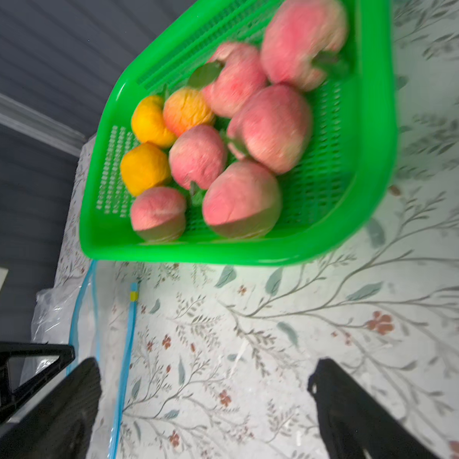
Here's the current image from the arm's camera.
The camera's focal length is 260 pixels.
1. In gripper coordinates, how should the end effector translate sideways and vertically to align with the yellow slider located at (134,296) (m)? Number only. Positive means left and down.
+0.121, +0.181
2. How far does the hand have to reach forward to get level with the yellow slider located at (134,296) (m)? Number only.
0.247
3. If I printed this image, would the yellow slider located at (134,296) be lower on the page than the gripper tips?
no
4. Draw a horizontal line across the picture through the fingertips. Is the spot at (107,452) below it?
yes
